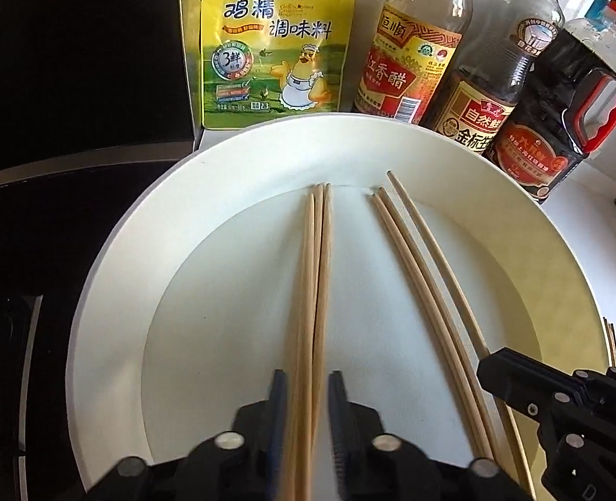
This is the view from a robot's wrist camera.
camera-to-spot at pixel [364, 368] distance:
6.5 inches
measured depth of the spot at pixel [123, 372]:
5.1 inches
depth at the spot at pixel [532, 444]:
5.8 inches
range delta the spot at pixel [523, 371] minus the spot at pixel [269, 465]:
1.6 inches
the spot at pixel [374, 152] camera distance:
8.1 inches
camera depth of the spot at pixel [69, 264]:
7.7 inches
